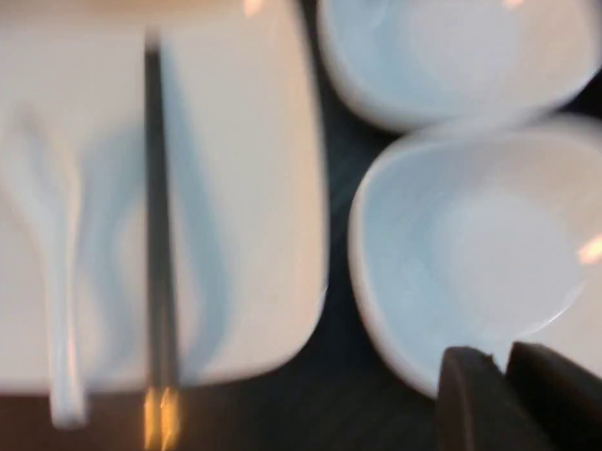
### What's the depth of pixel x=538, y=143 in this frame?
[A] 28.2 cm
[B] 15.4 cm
A

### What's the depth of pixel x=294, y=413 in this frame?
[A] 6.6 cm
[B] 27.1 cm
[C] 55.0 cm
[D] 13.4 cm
B

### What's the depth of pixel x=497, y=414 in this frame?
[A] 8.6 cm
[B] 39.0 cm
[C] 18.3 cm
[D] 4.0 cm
A

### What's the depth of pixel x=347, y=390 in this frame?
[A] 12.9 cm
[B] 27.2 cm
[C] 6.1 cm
B

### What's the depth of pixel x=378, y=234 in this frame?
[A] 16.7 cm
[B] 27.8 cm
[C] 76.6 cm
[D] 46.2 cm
B

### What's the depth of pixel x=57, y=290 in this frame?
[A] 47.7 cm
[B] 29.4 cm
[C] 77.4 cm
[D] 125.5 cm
B

